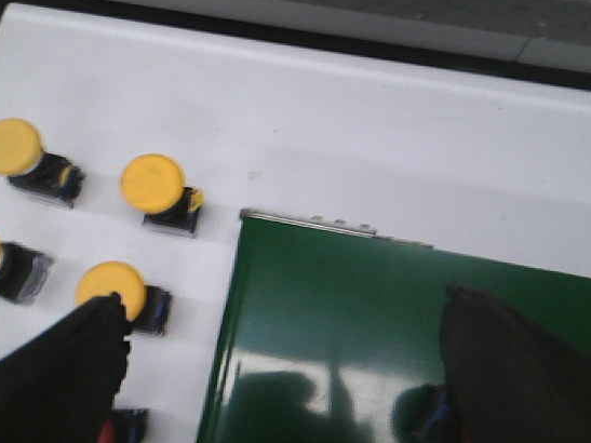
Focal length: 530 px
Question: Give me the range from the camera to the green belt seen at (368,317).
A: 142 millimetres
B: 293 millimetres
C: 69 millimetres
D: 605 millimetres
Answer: B

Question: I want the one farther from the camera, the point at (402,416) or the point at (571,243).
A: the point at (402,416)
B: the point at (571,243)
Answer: B

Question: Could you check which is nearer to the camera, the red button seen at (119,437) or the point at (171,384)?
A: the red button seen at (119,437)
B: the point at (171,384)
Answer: A

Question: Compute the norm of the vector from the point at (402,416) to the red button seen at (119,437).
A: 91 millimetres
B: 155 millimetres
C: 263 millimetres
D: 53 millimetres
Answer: B

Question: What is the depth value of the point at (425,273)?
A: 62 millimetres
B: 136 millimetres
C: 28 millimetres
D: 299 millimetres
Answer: D

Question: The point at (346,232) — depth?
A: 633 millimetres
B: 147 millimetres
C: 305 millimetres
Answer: C

